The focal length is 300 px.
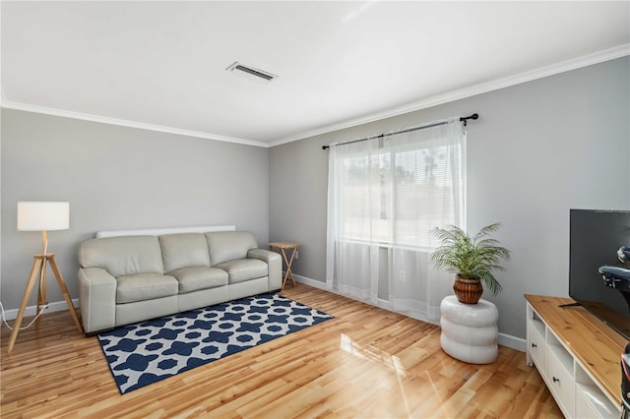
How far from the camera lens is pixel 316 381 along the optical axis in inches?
88.6

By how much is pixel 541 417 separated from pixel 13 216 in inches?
210

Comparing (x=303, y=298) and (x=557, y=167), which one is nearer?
(x=557, y=167)

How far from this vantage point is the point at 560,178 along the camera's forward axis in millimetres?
2494

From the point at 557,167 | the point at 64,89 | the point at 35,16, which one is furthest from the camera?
the point at 64,89

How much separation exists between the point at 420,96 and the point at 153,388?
142 inches

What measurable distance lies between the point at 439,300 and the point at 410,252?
60 cm

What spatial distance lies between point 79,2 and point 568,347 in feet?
11.2

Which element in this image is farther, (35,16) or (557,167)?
(557,167)

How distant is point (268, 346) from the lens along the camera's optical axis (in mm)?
2803

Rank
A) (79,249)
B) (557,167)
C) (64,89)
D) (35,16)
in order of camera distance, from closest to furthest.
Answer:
(35,16) → (557,167) → (64,89) → (79,249)

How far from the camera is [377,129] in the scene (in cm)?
393

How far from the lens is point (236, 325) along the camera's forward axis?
328 centimetres

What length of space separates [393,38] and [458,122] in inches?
54.4

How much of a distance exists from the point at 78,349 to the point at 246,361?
1.60 metres

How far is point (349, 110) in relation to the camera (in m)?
3.74

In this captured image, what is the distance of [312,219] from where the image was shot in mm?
4898

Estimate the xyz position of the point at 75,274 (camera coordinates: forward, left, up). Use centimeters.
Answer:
(382, 309, -84)

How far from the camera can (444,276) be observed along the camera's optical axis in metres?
3.20

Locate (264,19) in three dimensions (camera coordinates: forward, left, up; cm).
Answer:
(188, 32, 121)

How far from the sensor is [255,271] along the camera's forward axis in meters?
4.22

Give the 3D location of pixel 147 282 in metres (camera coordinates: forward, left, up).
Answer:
(3.34, 1.89, -0.83)

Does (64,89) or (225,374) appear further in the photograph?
(64,89)
